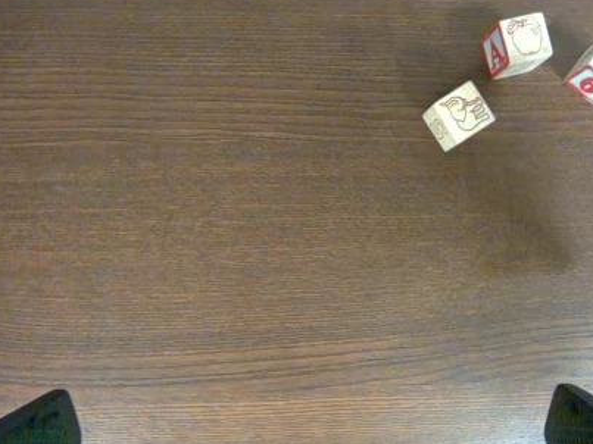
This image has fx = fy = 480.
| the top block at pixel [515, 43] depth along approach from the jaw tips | 0.27 m |
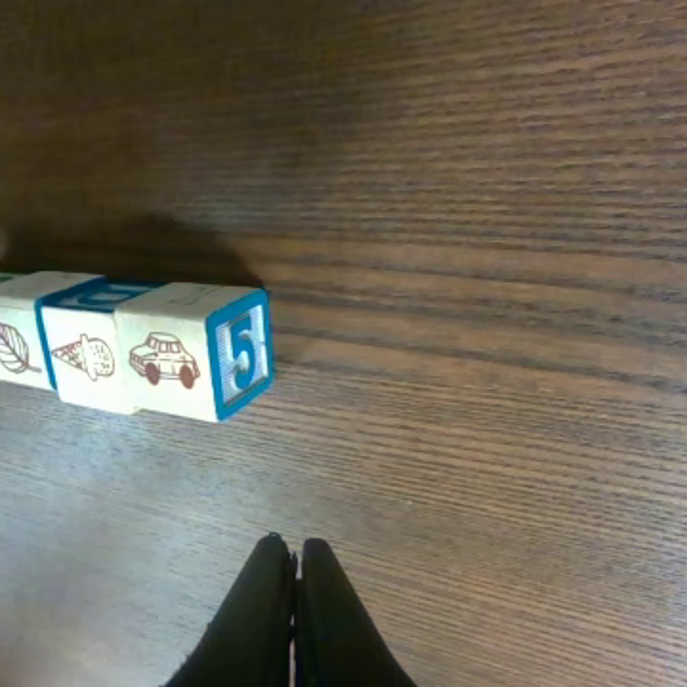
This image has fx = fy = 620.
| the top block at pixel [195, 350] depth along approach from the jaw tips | 0.07 m |
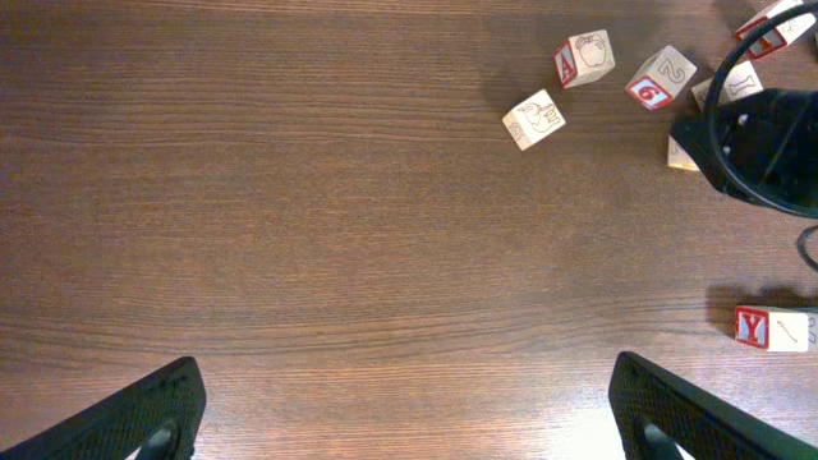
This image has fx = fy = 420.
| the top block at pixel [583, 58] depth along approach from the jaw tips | 0.27 m |
